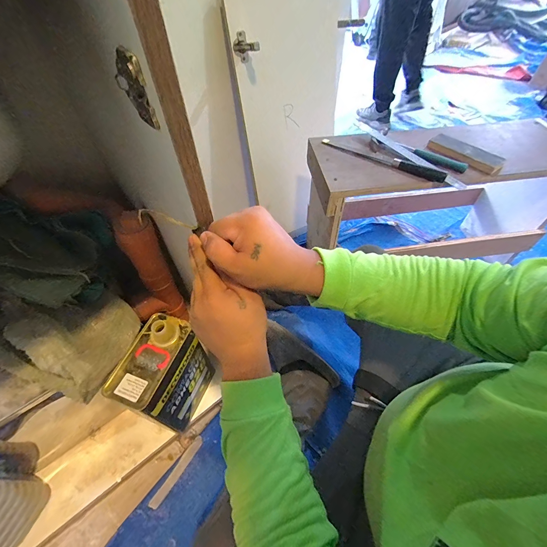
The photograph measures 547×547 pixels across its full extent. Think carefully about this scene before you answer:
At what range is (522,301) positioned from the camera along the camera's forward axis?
0.249m

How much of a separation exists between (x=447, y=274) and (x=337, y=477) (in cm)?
36.1

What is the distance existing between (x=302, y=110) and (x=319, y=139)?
0.487 ft

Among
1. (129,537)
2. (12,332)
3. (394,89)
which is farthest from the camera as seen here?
(394,89)

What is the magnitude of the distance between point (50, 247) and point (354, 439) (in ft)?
2.242

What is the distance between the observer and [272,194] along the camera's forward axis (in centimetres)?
105.4

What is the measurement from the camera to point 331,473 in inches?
17.67

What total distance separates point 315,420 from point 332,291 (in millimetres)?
505

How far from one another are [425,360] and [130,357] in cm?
59.7

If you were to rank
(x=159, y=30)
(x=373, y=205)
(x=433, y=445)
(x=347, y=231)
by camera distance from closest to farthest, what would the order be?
(x=159, y=30) < (x=433, y=445) < (x=373, y=205) < (x=347, y=231)

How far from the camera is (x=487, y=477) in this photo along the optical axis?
0.682ft

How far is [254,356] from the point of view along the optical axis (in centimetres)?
29.9

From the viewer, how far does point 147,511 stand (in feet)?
2.062

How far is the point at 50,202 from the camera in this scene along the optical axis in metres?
0.586

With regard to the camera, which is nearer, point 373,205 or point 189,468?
point 189,468

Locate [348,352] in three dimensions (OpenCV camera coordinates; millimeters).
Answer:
(230, 242, 852)

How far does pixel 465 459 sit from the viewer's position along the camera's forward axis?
229mm

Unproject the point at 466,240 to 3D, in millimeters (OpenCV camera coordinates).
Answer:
(567, -96, 820)

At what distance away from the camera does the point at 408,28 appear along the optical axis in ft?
4.870

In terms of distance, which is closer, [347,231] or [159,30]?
[159,30]

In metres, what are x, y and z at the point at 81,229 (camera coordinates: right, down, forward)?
(-0.415, -0.095, 0.603)

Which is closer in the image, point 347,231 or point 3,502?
point 3,502

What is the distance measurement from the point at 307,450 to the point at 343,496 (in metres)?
0.291
